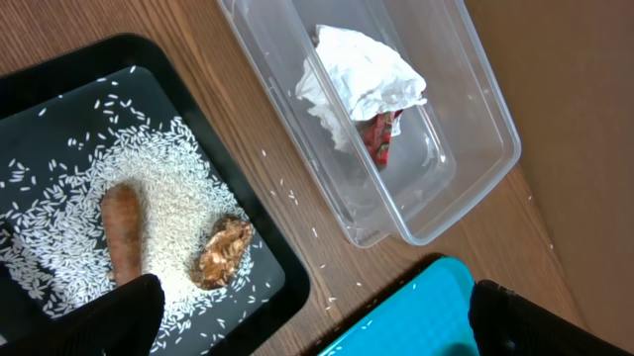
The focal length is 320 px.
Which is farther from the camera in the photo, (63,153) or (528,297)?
(528,297)

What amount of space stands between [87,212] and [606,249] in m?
0.64

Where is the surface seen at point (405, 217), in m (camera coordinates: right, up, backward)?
(0.107, -0.047, -0.393)

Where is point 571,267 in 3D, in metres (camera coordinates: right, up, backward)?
(0.415, -0.146, -0.522)

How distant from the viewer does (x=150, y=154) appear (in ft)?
0.91

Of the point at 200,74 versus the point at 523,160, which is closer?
the point at 200,74

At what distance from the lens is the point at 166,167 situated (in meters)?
0.28

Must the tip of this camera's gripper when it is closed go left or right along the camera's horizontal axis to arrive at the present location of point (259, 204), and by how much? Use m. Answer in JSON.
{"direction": "left", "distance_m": 0.052}

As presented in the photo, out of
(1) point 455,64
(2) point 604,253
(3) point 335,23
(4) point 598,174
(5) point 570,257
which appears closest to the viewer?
(1) point 455,64

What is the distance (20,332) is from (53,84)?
0.18 m

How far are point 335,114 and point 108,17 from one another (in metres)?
0.21

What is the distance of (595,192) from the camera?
1.429ft

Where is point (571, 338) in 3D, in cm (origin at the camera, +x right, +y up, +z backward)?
(4.9, -3.1, -6.1)

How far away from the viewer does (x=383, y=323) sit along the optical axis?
37.1cm

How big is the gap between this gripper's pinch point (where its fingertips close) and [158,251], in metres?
0.23

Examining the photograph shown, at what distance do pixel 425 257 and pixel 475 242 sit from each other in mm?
96

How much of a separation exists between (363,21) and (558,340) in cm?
39.5

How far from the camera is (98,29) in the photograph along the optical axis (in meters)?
0.27

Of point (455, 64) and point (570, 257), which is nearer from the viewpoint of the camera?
point (455, 64)

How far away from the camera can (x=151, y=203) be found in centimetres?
27.4

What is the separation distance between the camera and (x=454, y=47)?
1.104 ft

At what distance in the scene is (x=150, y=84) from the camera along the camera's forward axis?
28.1 cm

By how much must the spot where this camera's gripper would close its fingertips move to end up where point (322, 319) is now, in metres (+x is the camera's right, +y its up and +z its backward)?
(0.006, -0.116, -0.244)

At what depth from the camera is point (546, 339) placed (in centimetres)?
6.5

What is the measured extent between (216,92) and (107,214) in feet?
0.47

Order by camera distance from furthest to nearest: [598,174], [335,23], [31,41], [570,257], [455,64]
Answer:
[570,257] → [598,174] → [335,23] → [455,64] → [31,41]

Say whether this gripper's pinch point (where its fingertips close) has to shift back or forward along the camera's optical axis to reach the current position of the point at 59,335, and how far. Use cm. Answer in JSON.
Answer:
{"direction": "back", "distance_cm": 3.6}
